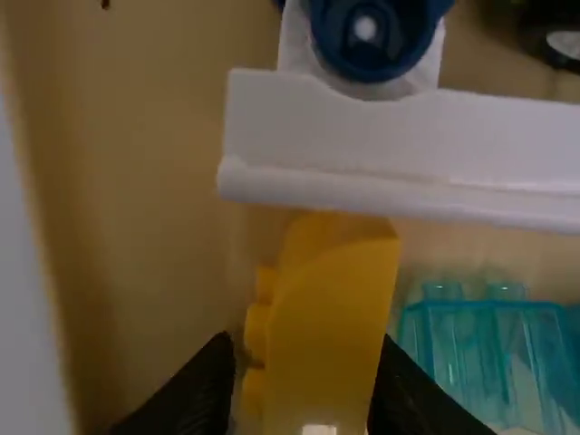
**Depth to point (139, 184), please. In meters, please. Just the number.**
0.087

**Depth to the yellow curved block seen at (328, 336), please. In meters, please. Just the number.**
0.063

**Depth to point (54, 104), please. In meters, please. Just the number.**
0.081

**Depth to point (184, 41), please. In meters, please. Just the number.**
0.075

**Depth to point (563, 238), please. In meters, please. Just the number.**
0.088

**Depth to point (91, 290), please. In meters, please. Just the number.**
0.095

